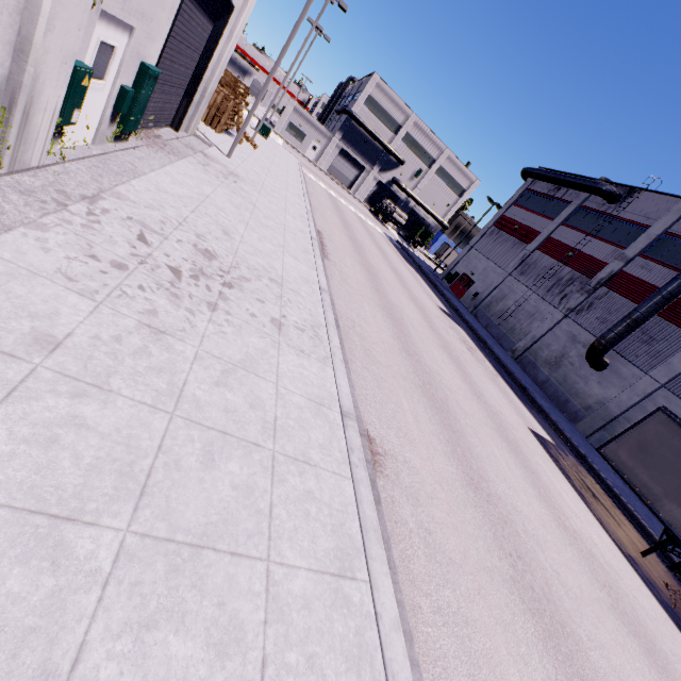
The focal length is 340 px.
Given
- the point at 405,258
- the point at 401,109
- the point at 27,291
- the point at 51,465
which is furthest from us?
the point at 401,109

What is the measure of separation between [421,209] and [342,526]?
6493 centimetres

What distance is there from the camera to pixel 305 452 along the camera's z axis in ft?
14.9

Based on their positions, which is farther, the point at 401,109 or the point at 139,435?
the point at 401,109

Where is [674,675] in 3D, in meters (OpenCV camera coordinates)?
(6.74, 6.76, 6.88)

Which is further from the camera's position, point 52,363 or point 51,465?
point 52,363

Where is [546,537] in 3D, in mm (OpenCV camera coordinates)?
(4734, 4538, 7828)

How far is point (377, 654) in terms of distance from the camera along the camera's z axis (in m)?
3.15

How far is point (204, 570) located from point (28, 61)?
21.0 feet

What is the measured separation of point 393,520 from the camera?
5023 mm

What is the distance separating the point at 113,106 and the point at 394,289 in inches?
544

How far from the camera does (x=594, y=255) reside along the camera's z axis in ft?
85.7

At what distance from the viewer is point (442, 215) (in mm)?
62750

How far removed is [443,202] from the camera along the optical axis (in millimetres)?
61500

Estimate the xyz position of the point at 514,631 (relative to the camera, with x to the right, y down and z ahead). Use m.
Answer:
(2.51, 4.20, 4.91)

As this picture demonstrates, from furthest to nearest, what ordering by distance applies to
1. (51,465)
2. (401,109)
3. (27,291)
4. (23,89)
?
(401,109)
(23,89)
(27,291)
(51,465)

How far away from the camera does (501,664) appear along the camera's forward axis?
14.2 feet

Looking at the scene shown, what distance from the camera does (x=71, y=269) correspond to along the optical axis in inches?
169

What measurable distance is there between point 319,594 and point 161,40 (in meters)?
11.2

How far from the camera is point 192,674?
228cm

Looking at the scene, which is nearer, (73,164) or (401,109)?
(73,164)

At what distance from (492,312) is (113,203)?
104 feet

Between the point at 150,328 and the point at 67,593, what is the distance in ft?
9.63
